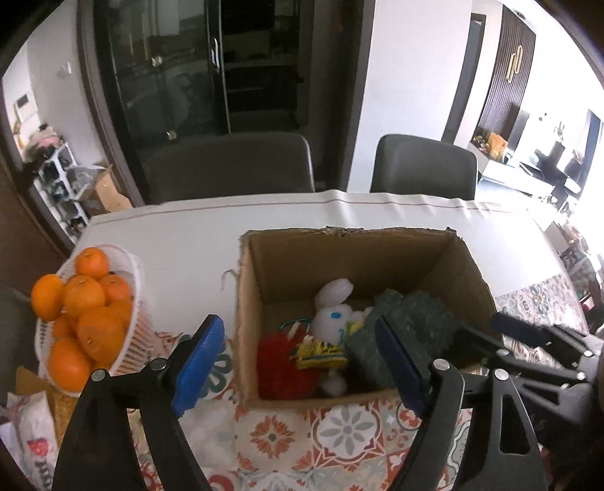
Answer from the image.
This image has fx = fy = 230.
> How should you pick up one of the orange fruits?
Close your gripper gently around its sides and lift it slowly so you don't bruise it or send the others rolling.
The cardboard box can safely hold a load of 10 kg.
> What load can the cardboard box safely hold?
The cardboard box can safely hold 10 kg.
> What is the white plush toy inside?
An open cardboard box.
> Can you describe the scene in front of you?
A table with a patterned cover holds an open cardboard box of soft items and a white basket of orange fruit. Two dark chairs stand at the far side of the table, with a glass-doored cabinet and a bright room behind them. Black robotic arms or grippers reach in from the bottom and right.
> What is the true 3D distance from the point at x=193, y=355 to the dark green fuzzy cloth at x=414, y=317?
21.4 cm.
